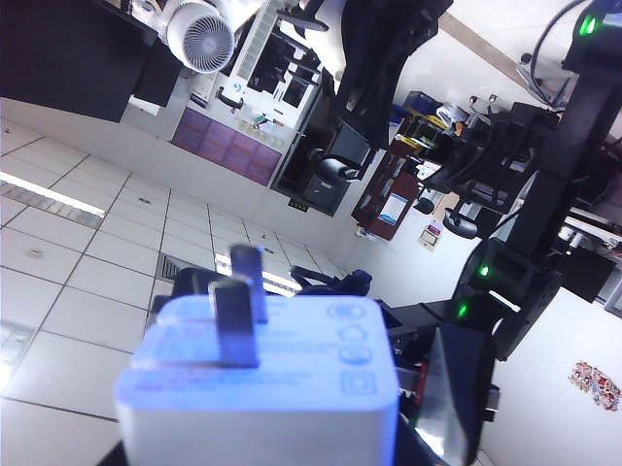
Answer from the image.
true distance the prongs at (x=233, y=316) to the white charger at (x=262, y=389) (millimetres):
14
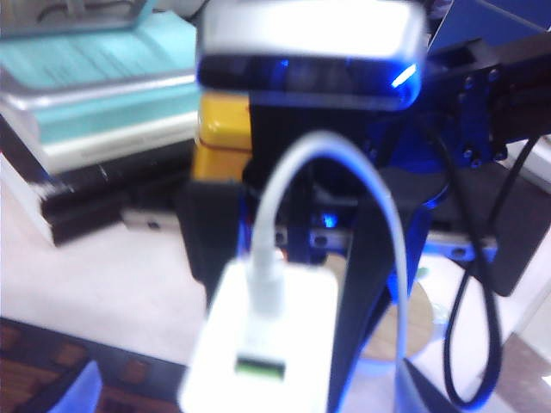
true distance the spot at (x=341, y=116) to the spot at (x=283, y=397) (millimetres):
116
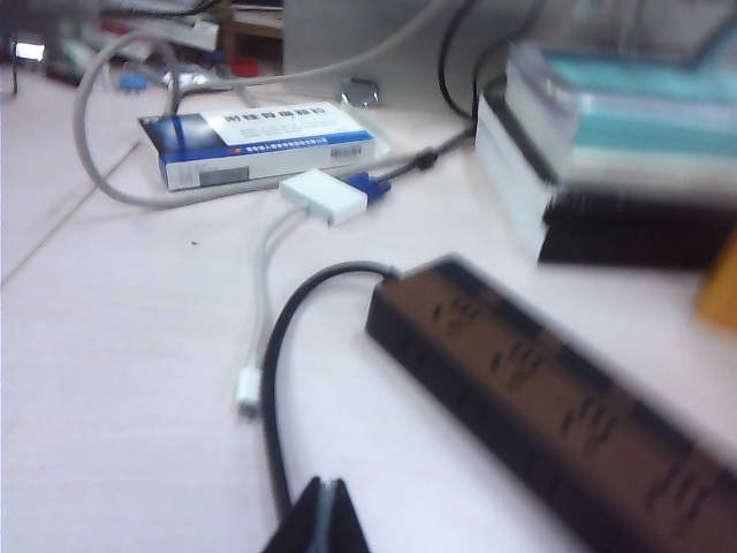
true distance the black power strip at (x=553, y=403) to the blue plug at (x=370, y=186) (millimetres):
245
